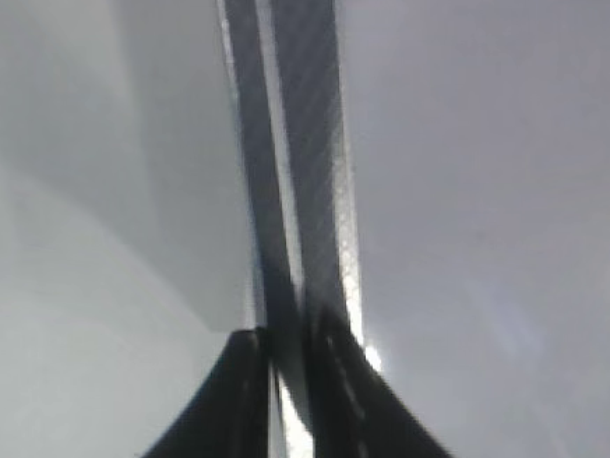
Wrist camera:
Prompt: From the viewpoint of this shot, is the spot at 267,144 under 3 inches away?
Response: No

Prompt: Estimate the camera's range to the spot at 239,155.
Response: Roughly 4 inches

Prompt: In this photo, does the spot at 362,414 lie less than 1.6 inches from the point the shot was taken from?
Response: No

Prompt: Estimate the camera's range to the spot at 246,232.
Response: Roughly 5 inches

